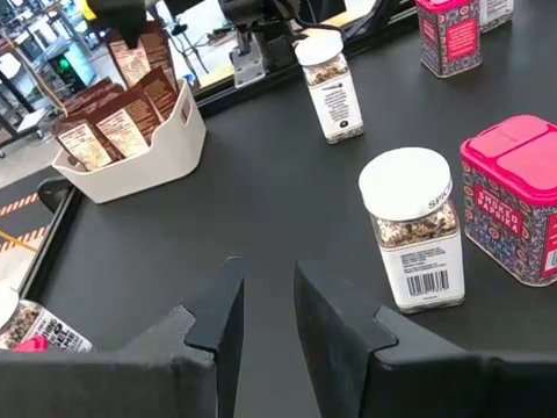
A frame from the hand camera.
Of the pink square-topped spice box at (533,166) and the white-lidded jar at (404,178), which one is closer to the gripper's fingertips? Answer: white-lidded jar
In relation to the pink square-topped spice box at (533,166), is the white bin at (146,170) right or left in the image? Answer: left
The pink square-topped spice box at (533,166) is fixed in place. Closer to the camera or farther from it: which way does the white bin at (146,170) have to go to reach it? Answer: closer
